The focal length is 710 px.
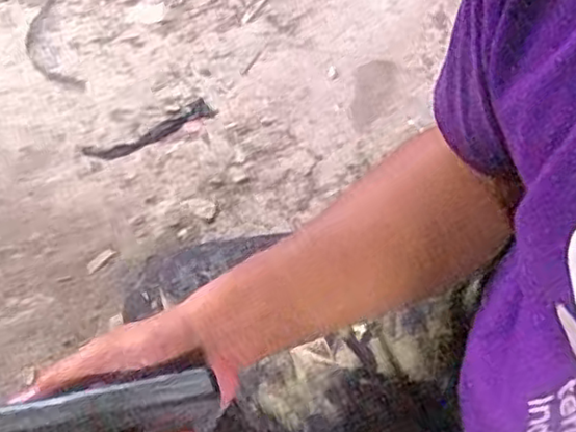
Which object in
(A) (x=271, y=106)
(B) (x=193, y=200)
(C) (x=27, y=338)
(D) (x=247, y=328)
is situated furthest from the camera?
(A) (x=271, y=106)

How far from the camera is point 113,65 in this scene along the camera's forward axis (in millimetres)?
1227

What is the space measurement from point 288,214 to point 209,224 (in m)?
0.12

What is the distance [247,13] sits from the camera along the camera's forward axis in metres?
1.34

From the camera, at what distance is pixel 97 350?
0.43 m

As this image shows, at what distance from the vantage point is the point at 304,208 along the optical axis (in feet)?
3.44

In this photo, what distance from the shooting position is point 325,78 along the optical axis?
4.008ft

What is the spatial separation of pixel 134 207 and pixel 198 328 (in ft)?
2.01

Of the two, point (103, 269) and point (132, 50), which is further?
point (132, 50)

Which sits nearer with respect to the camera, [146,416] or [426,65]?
[146,416]

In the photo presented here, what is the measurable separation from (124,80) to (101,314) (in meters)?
0.45

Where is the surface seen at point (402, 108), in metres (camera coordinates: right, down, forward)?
(0.186, -0.173, 1.162)

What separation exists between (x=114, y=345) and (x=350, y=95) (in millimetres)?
840

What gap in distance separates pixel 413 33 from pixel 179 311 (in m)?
0.96

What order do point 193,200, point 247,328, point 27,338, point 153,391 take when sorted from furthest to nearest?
point 193,200 > point 27,338 > point 247,328 > point 153,391

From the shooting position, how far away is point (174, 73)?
1224mm

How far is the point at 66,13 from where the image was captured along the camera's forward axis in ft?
4.28

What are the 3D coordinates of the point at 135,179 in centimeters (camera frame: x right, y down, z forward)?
(-22.9, -5.5, 106.9)

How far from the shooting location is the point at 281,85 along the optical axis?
47.61 inches

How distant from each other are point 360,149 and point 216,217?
25.9 centimetres

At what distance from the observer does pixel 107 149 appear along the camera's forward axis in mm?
1107

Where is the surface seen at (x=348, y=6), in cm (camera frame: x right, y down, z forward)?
(11.3, -39.0, 133.8)

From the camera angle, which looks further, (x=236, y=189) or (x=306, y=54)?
(x=306, y=54)
